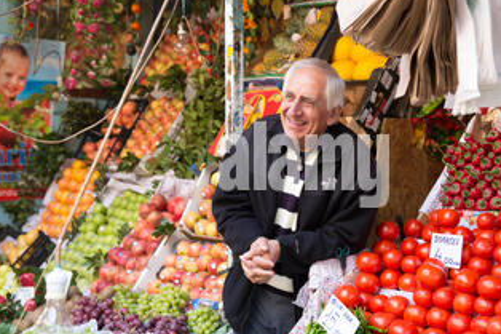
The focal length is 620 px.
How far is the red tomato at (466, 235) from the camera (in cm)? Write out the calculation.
Edges: (458, 226), (472, 243)
Physical size ≈ 9.1 cm
Size in the image = √((472 - 458)² + (243 - 226)²) = 22 px
Depth = focal length × physical size / size in the image = 620 × 9.1 / 22 = 256.5 cm
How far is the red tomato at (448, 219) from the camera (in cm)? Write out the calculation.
Edges: (437, 217), (460, 217)
Physical size ≈ 10.0 cm
Size in the image = 460 - 437 = 23 px
Depth = focal length × physical size / size in the image = 620 × 10.0 / 23 = 269.6 cm
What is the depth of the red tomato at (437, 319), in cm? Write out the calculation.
Edges: (426, 315), (448, 321)
Physical size ≈ 8.3 cm
Size in the image = √((448 - 426)² + (321 - 315)²) = 23 px
Depth = focal length × physical size / size in the image = 620 × 8.3 / 23 = 223.7 cm
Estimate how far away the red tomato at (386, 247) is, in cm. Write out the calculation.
Edges: (373, 251), (394, 241)
Physical size ≈ 10.5 cm
Size in the image = √((394 - 373)² + (251 - 241)²) = 23 px
Depth = focal length × physical size / size in the image = 620 × 10.5 / 23 = 283.0 cm
